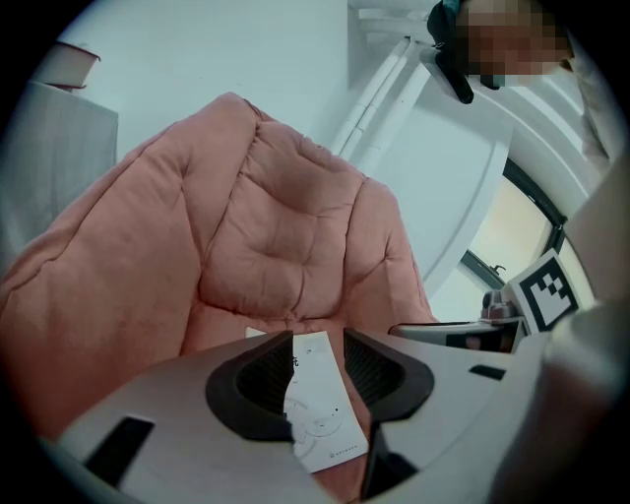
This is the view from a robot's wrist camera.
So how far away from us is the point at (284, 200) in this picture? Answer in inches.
14.4 inches
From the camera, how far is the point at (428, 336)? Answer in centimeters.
10.6 centimeters
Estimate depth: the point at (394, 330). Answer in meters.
0.137 meters
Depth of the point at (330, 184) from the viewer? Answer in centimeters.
39.8 centimeters
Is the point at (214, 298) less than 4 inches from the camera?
no
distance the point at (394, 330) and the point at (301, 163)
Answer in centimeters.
39.7 centimeters
